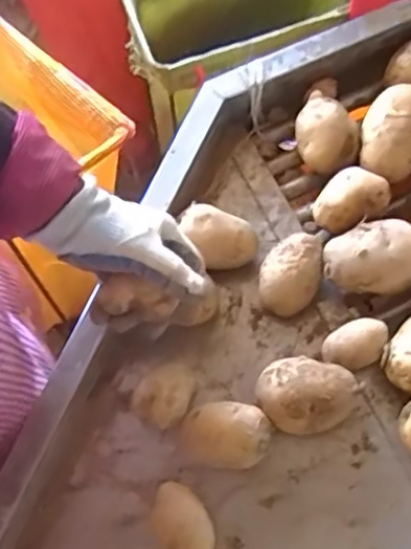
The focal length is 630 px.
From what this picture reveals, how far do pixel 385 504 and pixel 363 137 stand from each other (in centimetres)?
33.3

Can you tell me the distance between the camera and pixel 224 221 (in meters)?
0.574

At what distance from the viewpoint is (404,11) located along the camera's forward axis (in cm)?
65.1

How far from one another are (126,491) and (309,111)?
1.273 ft

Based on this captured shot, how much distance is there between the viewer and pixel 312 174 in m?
0.627

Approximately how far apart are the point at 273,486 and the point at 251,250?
209 millimetres

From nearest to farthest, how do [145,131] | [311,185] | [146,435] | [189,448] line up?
[189,448]
[146,435]
[311,185]
[145,131]

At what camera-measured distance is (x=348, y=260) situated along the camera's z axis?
1.766ft

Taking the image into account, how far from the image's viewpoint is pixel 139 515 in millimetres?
537

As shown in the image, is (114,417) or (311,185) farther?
(311,185)

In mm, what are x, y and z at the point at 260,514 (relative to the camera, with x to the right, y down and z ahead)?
(48, 207, 529)

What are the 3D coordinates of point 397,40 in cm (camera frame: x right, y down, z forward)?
(19.3, -23.2, 63.7)

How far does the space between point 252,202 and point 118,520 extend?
31.9 centimetres

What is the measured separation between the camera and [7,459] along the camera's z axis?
0.512m

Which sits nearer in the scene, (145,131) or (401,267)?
(401,267)

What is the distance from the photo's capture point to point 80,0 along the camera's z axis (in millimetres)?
1185

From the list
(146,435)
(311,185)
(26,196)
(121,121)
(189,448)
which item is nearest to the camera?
(26,196)

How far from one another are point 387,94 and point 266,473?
0.365m

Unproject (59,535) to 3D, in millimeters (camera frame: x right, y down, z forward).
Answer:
(-126, 225, 540)

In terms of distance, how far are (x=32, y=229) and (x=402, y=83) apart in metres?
0.373

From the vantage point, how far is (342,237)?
556mm

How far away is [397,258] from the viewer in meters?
0.528

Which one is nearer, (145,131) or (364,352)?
(364,352)
